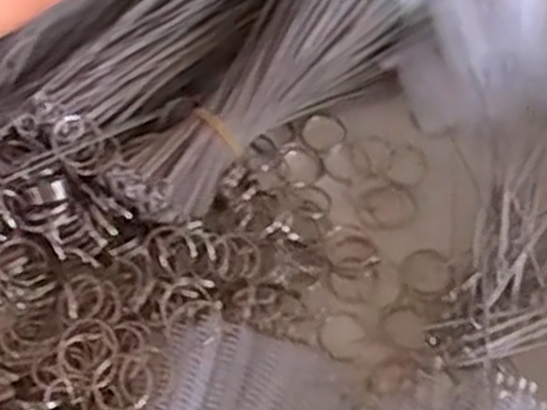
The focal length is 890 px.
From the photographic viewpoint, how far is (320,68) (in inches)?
17.54

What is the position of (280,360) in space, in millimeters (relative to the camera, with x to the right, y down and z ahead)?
(3, 67, 376)

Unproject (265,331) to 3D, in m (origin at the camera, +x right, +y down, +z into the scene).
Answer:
(-0.004, 0.056, 0.391)

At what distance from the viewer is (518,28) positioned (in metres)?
0.438

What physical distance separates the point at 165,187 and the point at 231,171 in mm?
36

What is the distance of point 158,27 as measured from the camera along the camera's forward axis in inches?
18.19

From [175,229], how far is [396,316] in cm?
11.2

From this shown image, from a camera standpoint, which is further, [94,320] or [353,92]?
[353,92]

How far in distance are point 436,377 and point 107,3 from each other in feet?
0.903

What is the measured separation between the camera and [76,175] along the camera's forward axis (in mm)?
425

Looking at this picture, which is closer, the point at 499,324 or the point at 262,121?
the point at 499,324

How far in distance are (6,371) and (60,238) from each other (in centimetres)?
6.7

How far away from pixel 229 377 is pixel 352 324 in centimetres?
7.2

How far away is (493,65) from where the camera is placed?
431 millimetres

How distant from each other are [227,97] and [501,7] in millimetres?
144

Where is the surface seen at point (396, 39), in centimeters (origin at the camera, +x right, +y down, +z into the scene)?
(6.3, -8.4, 45.5)

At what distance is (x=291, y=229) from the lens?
43.1 cm

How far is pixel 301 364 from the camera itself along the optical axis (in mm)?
376

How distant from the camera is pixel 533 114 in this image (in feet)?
1.413

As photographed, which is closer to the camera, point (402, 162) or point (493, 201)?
point (493, 201)

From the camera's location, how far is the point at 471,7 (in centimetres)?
43.2
